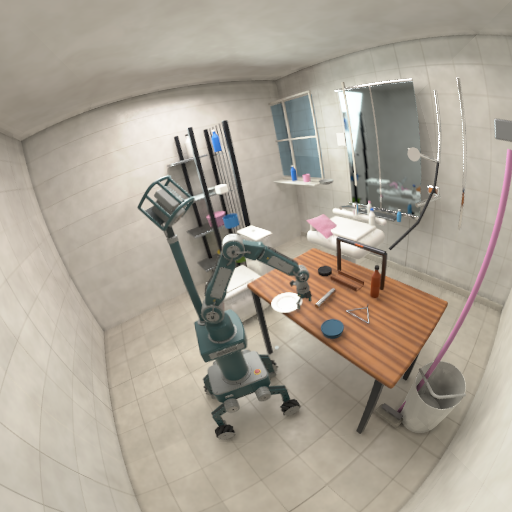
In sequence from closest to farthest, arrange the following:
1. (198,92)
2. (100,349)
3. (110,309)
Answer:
(100,349), (198,92), (110,309)

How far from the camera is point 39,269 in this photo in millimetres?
1526

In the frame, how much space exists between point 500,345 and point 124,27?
11.021 feet

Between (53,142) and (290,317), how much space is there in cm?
298.8

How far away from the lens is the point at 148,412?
1626 mm

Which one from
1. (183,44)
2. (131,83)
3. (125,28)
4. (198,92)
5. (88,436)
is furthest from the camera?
(198,92)

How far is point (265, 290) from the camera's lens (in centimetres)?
160.7

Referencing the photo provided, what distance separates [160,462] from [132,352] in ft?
4.59

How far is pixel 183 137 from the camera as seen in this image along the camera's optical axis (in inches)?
103.65

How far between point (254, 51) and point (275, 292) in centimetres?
224.7

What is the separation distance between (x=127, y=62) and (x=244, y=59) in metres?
1.24

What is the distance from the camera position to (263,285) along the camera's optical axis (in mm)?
1664

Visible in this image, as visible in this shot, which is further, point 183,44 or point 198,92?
point 198,92

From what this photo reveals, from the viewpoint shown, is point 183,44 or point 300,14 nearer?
point 300,14

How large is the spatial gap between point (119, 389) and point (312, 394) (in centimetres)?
185.0

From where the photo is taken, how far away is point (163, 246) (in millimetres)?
2930

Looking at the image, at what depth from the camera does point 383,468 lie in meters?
0.92

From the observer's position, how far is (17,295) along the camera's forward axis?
103.1cm

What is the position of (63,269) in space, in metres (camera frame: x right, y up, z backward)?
(-2.265, -0.159, -2.165)

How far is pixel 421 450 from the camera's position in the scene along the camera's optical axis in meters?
0.92

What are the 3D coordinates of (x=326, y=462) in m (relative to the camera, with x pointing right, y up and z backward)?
(0.457, -1.337, -1.087)

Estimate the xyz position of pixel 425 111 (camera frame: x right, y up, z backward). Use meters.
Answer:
(1.656, 1.412, -1.610)

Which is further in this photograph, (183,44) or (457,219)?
(457,219)
